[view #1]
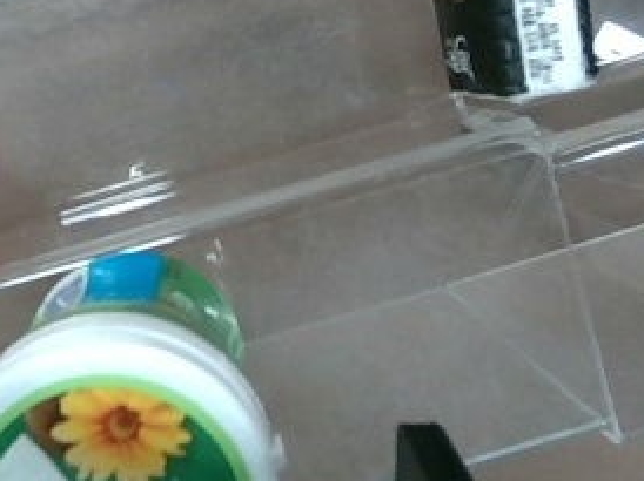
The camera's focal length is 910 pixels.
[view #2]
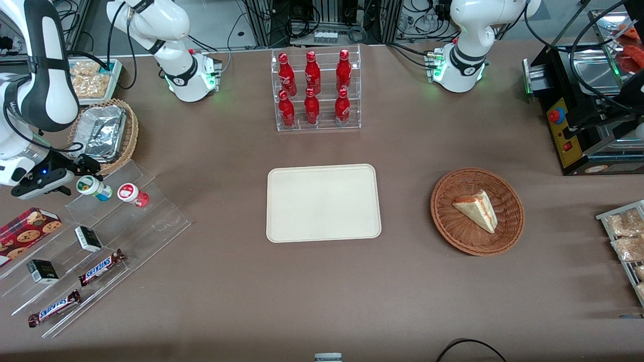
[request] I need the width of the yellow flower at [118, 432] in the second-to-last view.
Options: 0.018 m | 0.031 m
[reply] 0.018 m
